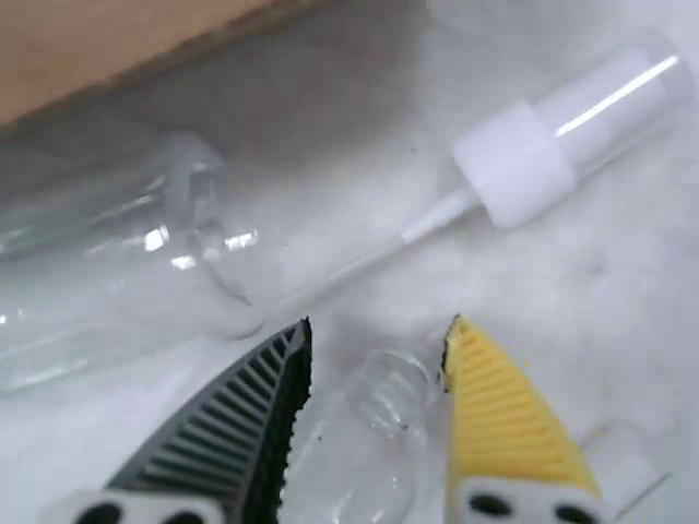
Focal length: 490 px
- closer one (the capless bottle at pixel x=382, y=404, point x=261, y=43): Point x=261, y=43.
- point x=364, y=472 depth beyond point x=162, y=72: 1.8 in.
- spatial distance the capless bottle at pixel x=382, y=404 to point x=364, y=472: 1.1 in.
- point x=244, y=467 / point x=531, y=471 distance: 1.9 in.
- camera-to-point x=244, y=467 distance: 3.4 in.
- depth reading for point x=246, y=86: 4.9 in.
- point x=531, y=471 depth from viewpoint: 3.3 in.
